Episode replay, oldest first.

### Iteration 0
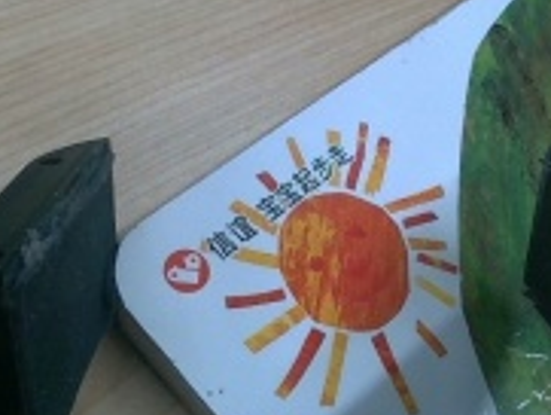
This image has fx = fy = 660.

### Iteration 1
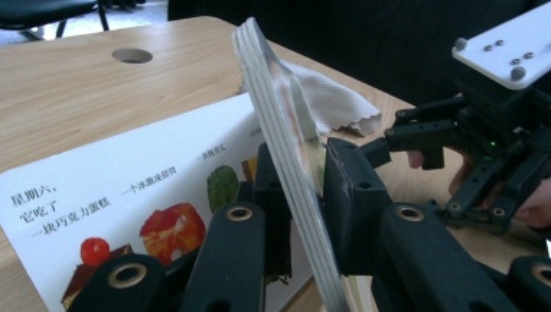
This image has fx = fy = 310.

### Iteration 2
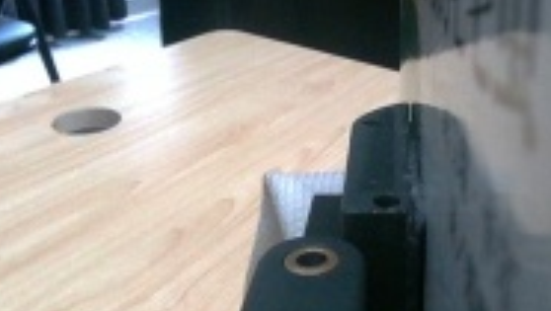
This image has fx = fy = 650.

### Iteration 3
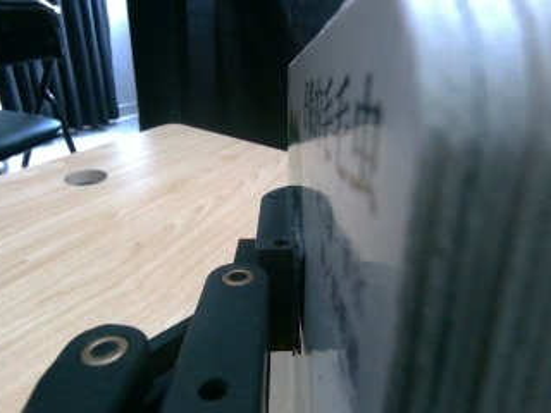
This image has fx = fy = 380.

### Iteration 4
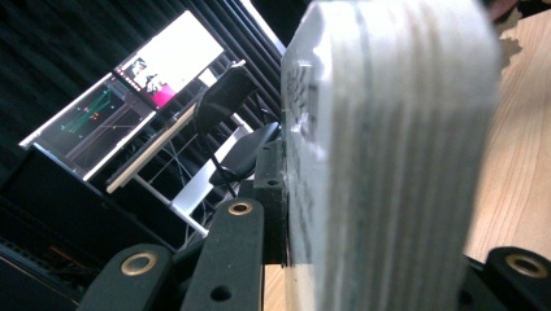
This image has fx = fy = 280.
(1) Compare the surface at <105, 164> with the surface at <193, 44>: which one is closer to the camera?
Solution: surface at <105, 164>
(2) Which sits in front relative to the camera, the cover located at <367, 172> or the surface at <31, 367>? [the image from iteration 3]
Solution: cover located at <367, 172>
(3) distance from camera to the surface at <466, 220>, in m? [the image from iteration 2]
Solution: 0.072
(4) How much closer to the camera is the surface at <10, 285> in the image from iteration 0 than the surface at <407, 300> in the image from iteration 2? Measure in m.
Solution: 0.033
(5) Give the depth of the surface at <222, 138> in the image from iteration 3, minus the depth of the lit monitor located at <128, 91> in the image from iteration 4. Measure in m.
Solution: -1.119
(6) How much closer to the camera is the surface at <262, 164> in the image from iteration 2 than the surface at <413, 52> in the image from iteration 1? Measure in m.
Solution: 0.702
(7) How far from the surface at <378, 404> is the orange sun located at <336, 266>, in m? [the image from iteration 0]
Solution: 0.021
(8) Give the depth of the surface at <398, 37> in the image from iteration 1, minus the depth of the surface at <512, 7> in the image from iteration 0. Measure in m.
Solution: 1.023
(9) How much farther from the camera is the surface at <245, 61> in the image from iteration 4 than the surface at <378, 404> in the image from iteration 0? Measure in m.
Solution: 2.309
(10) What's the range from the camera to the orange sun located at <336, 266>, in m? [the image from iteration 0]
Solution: 0.105
